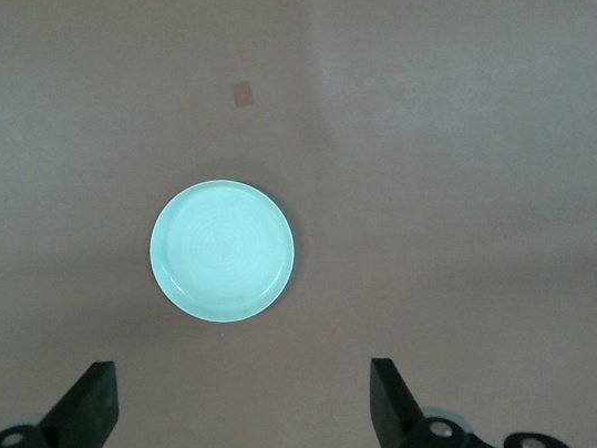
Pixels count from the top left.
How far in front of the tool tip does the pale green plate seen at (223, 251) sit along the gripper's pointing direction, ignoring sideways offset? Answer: 0.399 meters
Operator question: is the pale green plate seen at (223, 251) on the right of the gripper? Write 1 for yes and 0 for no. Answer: 0
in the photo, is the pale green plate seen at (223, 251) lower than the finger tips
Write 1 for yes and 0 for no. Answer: 0
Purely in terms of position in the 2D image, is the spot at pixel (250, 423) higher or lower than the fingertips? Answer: lower
